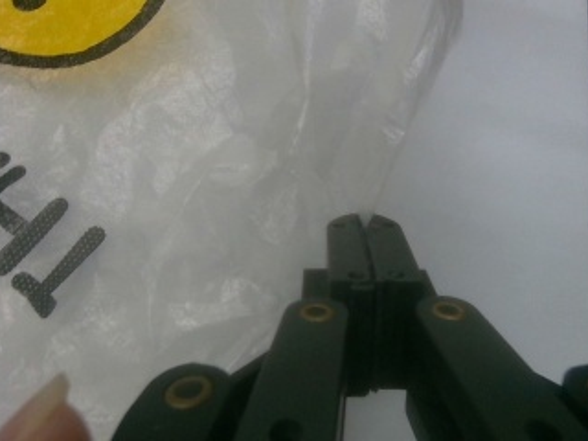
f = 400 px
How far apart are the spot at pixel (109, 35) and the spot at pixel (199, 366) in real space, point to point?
15.4 centimetres
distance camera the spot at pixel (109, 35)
16.7 centimetres
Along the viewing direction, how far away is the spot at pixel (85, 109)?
15.6 centimetres
